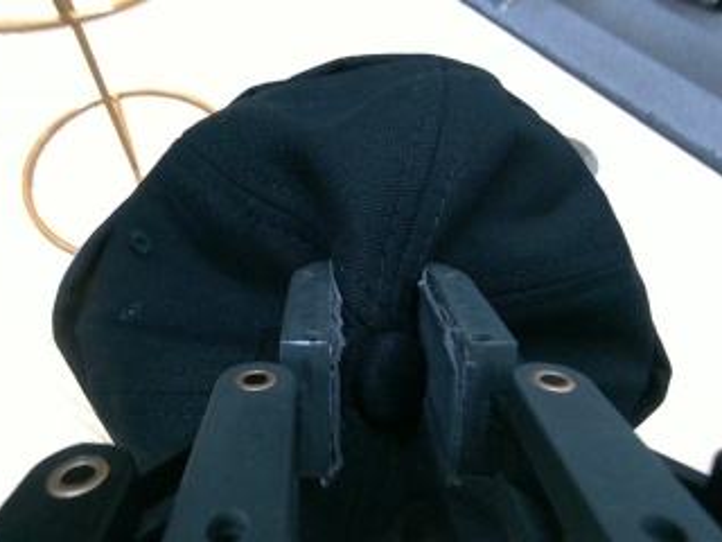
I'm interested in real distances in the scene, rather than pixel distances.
<question>Calculate the distance from the point at (x=50, y=366) to the point at (x=488, y=238).</question>
<answer>27.8 cm.</answer>
<question>Calculate the distance from the point at (x=353, y=385) to the point at (x=608, y=190).</question>
<answer>36.8 cm.</answer>
<question>Calculate the distance from the point at (x=147, y=418) to the point at (x=423, y=276).</question>
<answer>8.2 cm.</answer>
